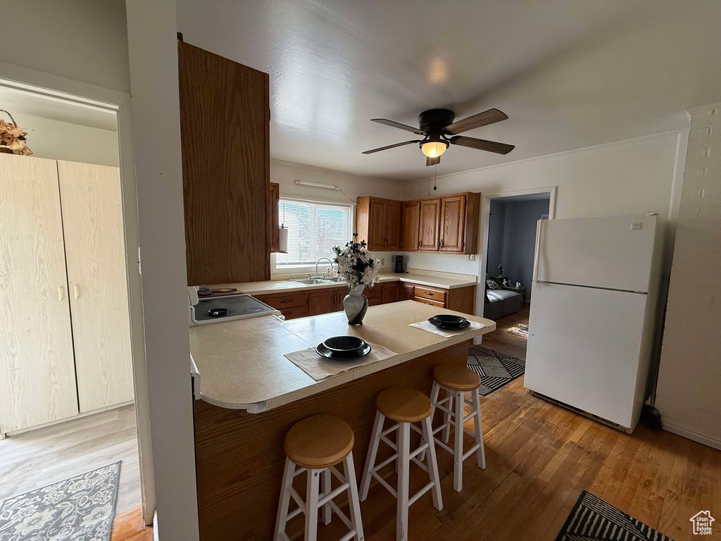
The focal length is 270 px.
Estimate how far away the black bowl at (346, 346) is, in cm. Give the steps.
Edges: (322, 343), (364, 343)
Physical size ≈ 21.5 cm
Size in the image = 364 - 322 = 42 px
Distance = focal length × physical size / size in the image = 270 × 21.5 / 42 = 138.2 cm
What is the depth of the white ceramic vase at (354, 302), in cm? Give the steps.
Edges: (352, 287), (359, 324)
Physical size ≈ 25.2 cm
Size in the image = √((359 - 352)² + (324 - 287)²) = 38 px
Distance = focal length × physical size / size in the image = 270 × 25.2 / 38 = 179.1 cm
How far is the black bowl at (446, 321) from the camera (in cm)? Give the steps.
Edges: (428, 320), (469, 323)
Physical size ≈ 27.1 cm
Size in the image = √((469 - 428)² + (323 - 320)²) = 41 px
Distance = focal length × physical size / size in the image = 270 × 27.1 / 41 = 178.5 cm
